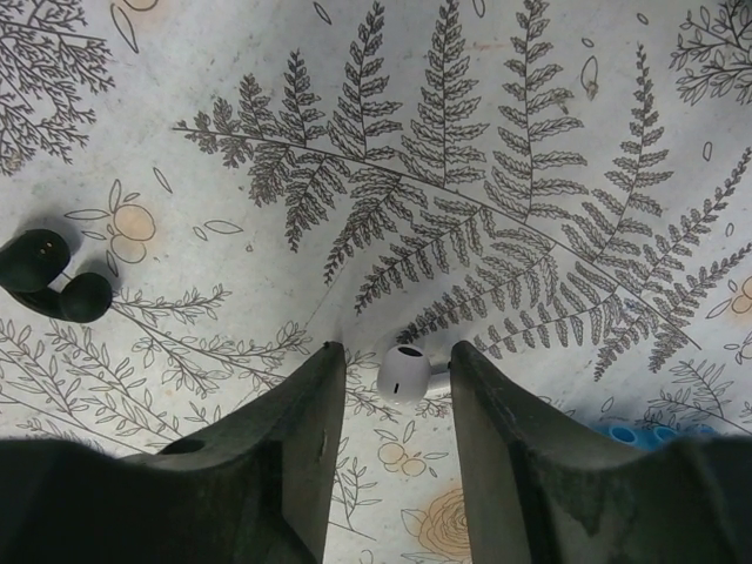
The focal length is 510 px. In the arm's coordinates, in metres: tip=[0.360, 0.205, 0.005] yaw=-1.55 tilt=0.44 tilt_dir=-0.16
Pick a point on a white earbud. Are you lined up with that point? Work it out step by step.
White earbud: at (410, 378)
Spot straight below the gripper: (396, 350)
Error right in the image ≈ 0.003 m
Error up in the image ≈ -0.007 m
Image right, in the arm's axes = (cos(yaw), sin(yaw)) = (cos(-1.55), sin(-1.55)) = (0.021, -1.000)
Image up, in the arm's axes = (-sin(yaw), cos(yaw)) = (1.000, 0.021)
Move = error right × image right + error up × image up = 0.003 × (0.021, -1.000) + (-0.007) × (1.000, 0.021) = (-0.007, -0.003) m
Goal = tip + move = (0.360, 0.205) + (-0.007, -0.003) = (0.353, 0.202) m
Distance to move = √((-0.007)² + (-0.003)²) = 0.008 m
Lined up (within 0.02 m)? 0.008 < 0.02, so yes
